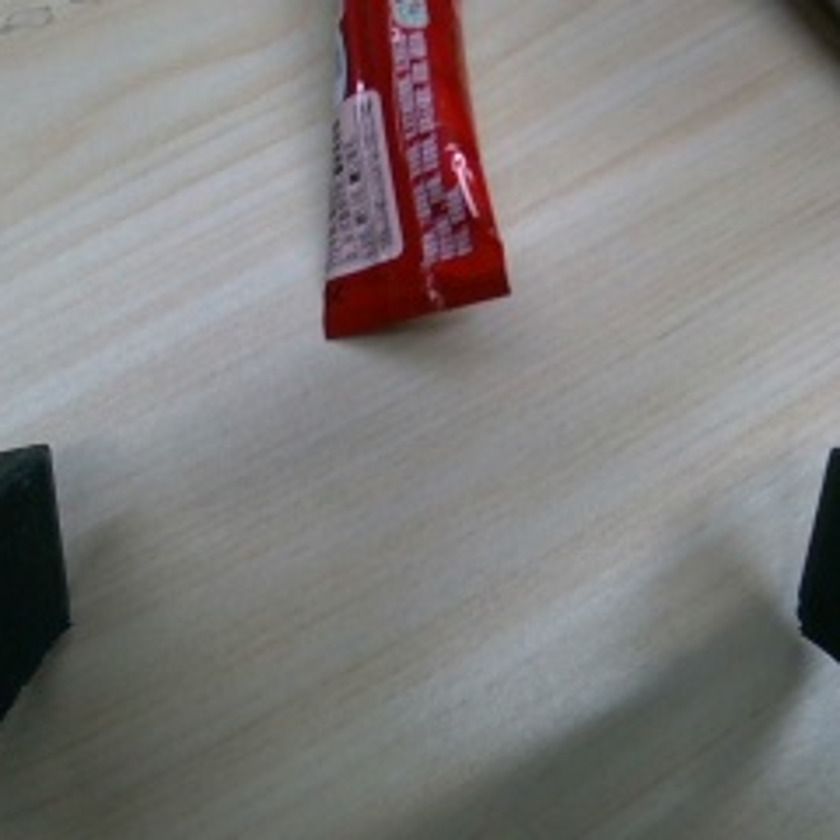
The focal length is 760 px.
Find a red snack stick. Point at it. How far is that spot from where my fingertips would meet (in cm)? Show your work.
Where the fingertips would meet: at (429, 470), depth ~ 11.4 cm
Red snack stick: at (411, 229), depth ~ 10.4 cm
Forward = object depth - fingertip depth = 10.4 - 11.4 = -1.0 cm
Right of the fingertips ~ -0.3 cm
Down from the fingertips ~ -3.4 cm
Total distance = sqrt(forward**2 + right**2 + down**2) = sqrt((-1.0)**2 + (-0.3)**2 + (-3.4)**2) = 3.6 cm
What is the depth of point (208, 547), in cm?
9.9
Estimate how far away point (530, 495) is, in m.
0.103
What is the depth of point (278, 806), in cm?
9.0
